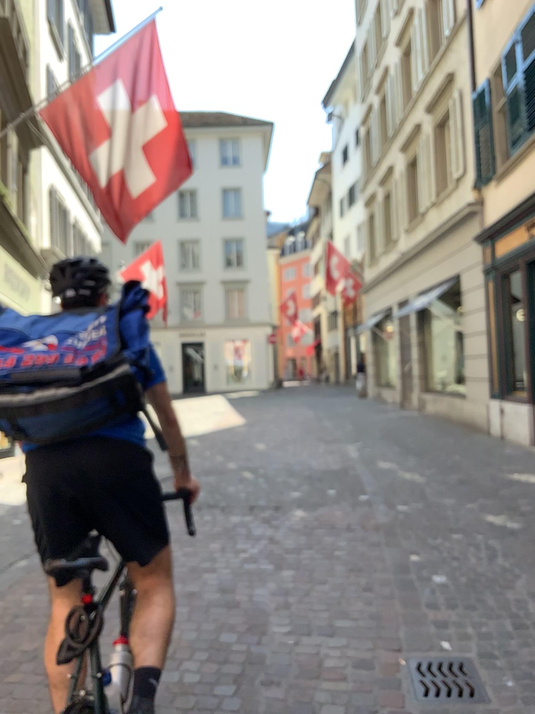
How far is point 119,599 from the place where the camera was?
5.38ft

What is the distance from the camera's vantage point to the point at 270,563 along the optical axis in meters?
4.18

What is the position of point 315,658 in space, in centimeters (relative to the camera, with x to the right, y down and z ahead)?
(22, 147, 292)

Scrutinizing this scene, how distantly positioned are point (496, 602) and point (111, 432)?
2.79m

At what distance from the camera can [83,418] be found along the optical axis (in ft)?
5.31

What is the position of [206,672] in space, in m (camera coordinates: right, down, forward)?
(-0.29, 1.48, 2.81)

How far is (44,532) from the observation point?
1711mm

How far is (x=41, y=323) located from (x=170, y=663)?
6.18ft

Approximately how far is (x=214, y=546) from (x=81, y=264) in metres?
2.98

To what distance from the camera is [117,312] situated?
1792 millimetres

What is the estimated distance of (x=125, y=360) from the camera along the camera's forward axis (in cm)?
175

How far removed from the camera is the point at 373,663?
113 inches

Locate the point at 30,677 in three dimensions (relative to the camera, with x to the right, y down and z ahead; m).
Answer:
(-1.12, 1.52, 2.83)

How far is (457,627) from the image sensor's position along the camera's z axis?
126 inches

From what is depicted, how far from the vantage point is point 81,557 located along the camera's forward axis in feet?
5.32

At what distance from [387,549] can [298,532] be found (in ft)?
2.51
